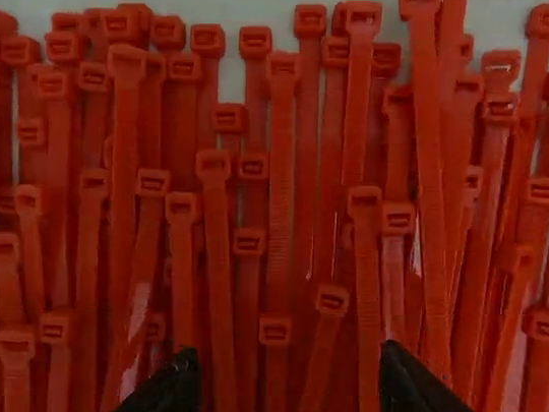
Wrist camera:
1. How far does the spot at (121, 85) lie from the point of view of this shot? Answer in a sentence.
The spot at (121, 85) sits 10.6 cm from the camera.
2. How far does the spot at (42, 239) lie from the point of view of this shot? Answer in a sentence.
The spot at (42, 239) sits 10.6 cm from the camera.
3. How far does the spot at (110, 108) lie from the point of view of this shot? Answer in a sentence.
The spot at (110, 108) sits 11.4 cm from the camera.
4. How far does the spot at (94, 140) lie from the point of view of this shot? Answer in a sentence.
The spot at (94, 140) sits 11.3 cm from the camera.
